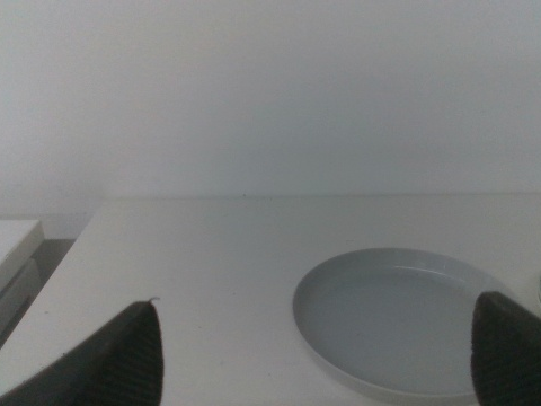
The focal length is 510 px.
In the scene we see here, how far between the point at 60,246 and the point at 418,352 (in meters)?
0.489

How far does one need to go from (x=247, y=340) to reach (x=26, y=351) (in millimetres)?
161

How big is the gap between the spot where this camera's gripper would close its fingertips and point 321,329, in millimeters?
288

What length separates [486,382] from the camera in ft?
0.353

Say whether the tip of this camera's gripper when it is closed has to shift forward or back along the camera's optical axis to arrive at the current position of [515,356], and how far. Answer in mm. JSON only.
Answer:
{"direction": "back", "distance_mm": 24}

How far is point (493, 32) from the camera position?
0.550m

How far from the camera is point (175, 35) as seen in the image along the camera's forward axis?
559mm

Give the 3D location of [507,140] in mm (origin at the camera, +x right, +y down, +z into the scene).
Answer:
(288, -76, 604)

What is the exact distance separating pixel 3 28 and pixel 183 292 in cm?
34.7

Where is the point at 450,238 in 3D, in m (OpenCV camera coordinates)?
(0.190, 0.038, 0.527)

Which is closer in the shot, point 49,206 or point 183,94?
point 183,94

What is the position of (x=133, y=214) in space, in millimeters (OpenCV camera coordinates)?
(-158, 14, 604)

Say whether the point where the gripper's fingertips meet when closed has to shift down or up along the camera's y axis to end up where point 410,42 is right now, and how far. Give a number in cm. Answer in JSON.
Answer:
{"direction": "up", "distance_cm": 20.7}

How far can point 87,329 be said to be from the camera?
41.2 centimetres

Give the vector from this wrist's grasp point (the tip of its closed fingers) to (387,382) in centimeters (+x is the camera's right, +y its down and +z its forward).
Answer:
(6.7, 9.3, 22.5)

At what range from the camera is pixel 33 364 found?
1.235 feet

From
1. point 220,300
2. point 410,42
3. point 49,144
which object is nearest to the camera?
point 220,300

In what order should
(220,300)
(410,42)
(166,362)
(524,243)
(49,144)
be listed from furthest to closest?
1. (49,144)
2. (410,42)
3. (524,243)
4. (220,300)
5. (166,362)

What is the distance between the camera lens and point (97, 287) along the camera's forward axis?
46.7cm

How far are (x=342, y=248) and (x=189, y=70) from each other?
25.9 centimetres

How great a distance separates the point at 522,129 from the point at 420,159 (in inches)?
4.90

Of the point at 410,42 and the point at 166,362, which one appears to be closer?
the point at 166,362

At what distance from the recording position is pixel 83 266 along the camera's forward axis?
50.1 cm

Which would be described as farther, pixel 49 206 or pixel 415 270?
pixel 49 206

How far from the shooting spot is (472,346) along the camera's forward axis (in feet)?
0.376

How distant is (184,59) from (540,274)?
16.42 inches

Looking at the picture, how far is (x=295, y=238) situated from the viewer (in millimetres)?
539
